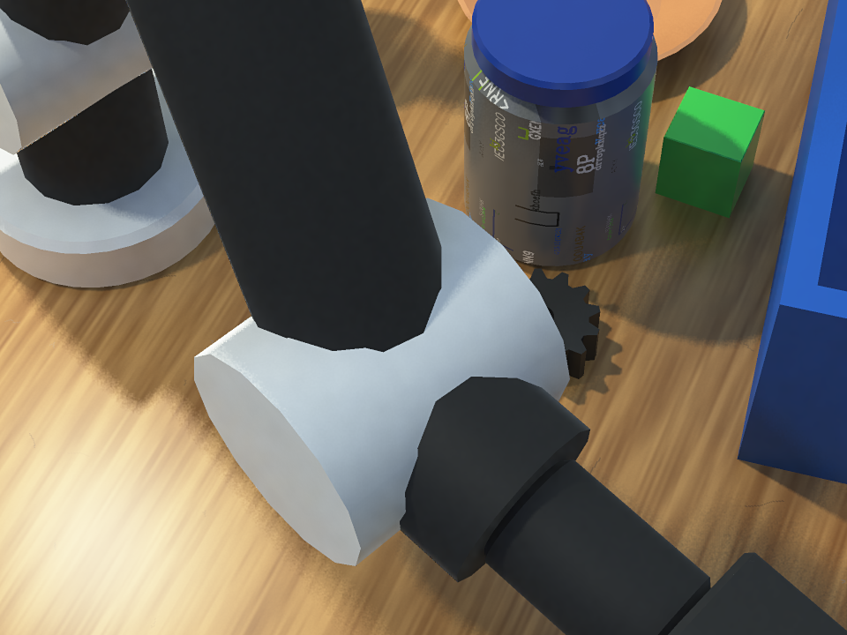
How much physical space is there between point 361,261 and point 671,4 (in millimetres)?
403

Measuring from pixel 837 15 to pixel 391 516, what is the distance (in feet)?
1.04

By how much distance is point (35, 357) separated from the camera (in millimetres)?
770

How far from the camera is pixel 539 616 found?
27.19 inches

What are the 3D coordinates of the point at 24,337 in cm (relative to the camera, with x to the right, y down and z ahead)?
(-18.9, 0.9, 77.7)

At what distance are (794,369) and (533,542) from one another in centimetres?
16.5

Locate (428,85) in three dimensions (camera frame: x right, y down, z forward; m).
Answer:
(0.003, -0.122, 0.863)

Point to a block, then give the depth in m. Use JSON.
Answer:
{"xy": [708, 152], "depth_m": 0.778}

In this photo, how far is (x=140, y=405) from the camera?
29.70 inches

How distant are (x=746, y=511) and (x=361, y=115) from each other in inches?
11.40

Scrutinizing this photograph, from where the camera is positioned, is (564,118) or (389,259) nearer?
(389,259)

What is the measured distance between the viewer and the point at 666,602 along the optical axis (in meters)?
0.55

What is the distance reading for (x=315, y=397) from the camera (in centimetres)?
54.6

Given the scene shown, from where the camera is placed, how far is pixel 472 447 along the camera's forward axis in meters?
0.56

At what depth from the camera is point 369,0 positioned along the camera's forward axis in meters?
0.90

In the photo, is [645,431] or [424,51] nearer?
[645,431]

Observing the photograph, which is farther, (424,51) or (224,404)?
(424,51)

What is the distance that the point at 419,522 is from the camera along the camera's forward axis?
0.57 metres
